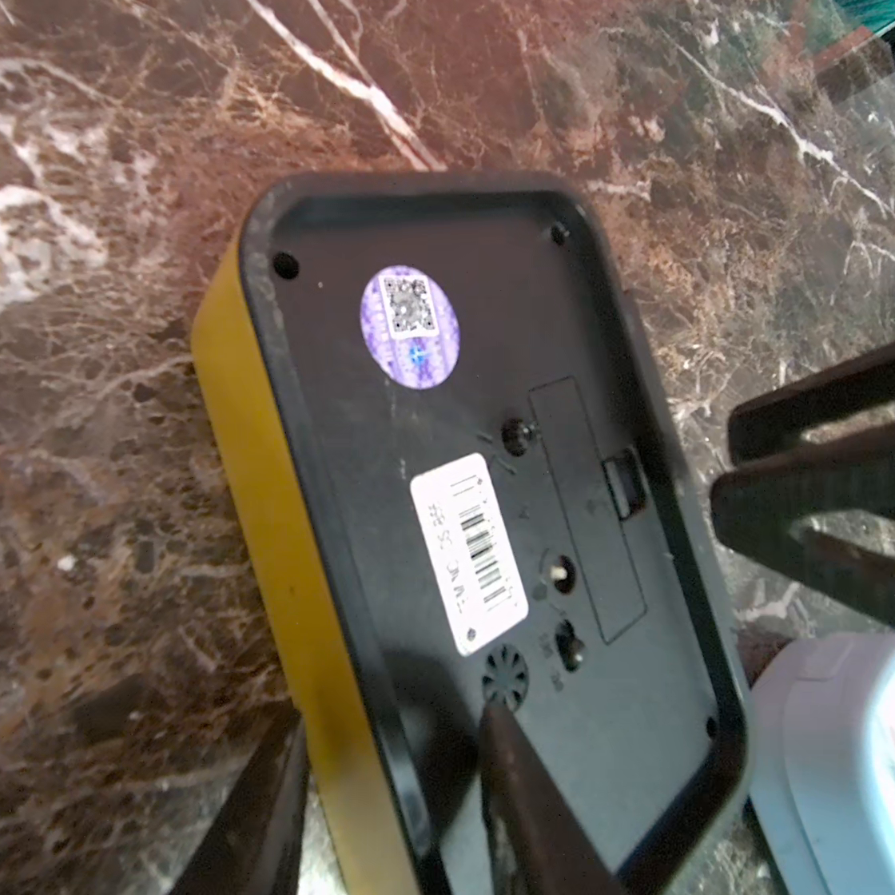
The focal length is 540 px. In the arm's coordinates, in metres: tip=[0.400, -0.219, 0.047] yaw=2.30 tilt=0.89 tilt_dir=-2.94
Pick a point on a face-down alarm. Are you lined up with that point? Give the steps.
Face-down alarm: at (507, 314)
Spot straight below the gripper: (389, 732)
Offset right in the image ≈ 0.026 m
Offset up in the image ≈ 0.079 m
Image right, in the arm's axes = (cos(yaw), sin(yaw)) = (cos(2.30), sin(2.30)) = (-0.666, 0.746)
Image up, in the arm's axes = (-sin(yaw), cos(yaw)) = (-0.746, -0.666)
Move = offset right * image right + offset up * image up = 0.026 * (-0.666, 0.746) + 0.079 * (-0.746, -0.666) = (-0.076, -0.033) m
Target = tip + move = (0.400, -0.219) + (-0.076, -0.033) = (0.324, -0.252) m
Length of the move = sqrt((-0.076)^2 + (-0.033)^2) = 0.083 m
Lined up (within 0.02 m)? 0.083 >= 0.02, so no
